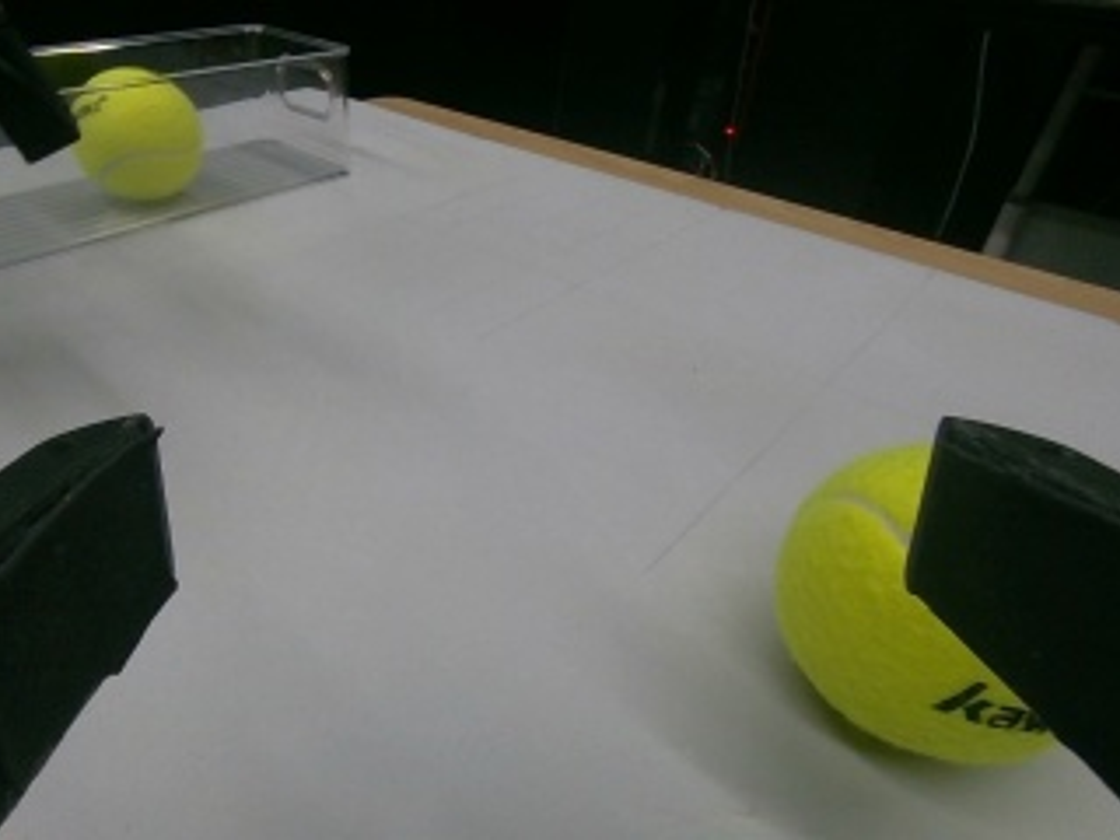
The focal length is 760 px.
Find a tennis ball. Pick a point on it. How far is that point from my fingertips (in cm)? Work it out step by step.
Where the fingertips would meet: at (534, 464), depth: about 11.2 cm
Tennis ball: at (887, 659), depth: about 14.2 cm
Ahead = object depth - fingertip depth = 14.2 - 11.2 = 3.0 cm
Right of the fingertips: about 6.8 cm
Down from the fingertips: about 3.8 cm
Straight-line distance = sqrt(ahead^2 + right^2 + down^2) = sqrt(3.0^2 + 6.8^2 + 3.8^2) = 8.3 cm
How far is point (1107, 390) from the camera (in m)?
0.298
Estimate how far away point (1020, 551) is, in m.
0.077
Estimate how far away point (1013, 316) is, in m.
0.344
